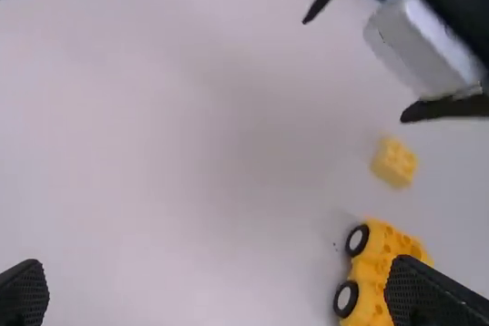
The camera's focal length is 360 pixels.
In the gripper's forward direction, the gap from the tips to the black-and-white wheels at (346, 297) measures 11.4 cm.
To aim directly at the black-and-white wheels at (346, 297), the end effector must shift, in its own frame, down.
